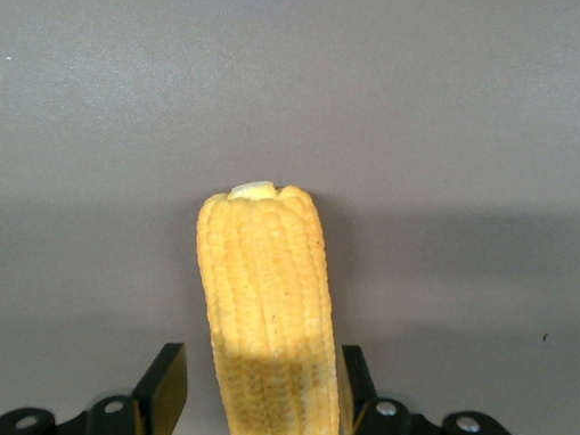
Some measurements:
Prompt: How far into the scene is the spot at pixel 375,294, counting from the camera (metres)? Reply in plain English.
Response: Depth: 0.204 m.

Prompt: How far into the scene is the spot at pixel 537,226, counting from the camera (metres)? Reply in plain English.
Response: Depth: 0.195 m.

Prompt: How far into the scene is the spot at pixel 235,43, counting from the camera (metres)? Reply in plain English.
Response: Depth: 0.190 m.

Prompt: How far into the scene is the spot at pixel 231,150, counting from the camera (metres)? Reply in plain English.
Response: Depth: 0.198 m.

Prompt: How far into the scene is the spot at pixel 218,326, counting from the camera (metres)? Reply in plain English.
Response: Depth: 0.171 m.

